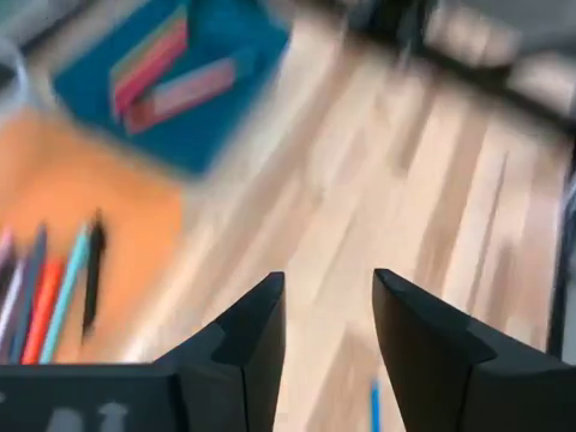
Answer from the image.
Question: Of the surface at (379, 207) and the surface at (432, 411), which lies nearer to the camera?
Answer: The surface at (432, 411), by the look of it.

Question: Less than 800 millimeters between the lens and the surface at (510, 251)? True or false?
Answer: True.

Question: What's the distance to the surface at (225, 315) from the camera position?
Answer: I'd say 77 millimeters.

Question: I need the actual distance from the surface at (365, 228) to the surface at (216, 70), not the on-screen one.
Answer: Best guess: 297 millimeters.

Question: Which is farther away in this picture, the surface at (461, 317) or the surface at (365, 228)?
Answer: the surface at (365, 228)

